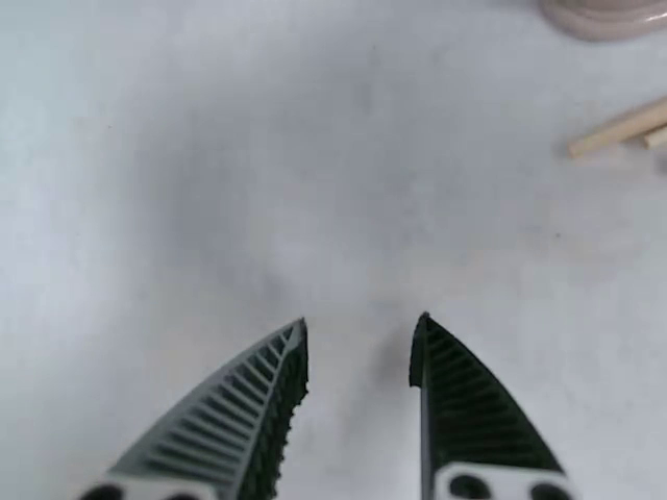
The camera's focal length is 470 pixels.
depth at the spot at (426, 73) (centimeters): 17.2
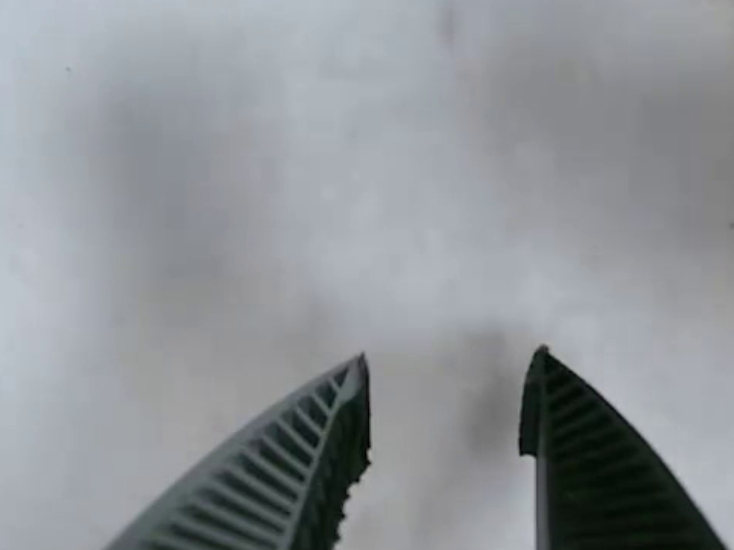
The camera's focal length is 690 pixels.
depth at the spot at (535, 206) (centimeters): 16.3
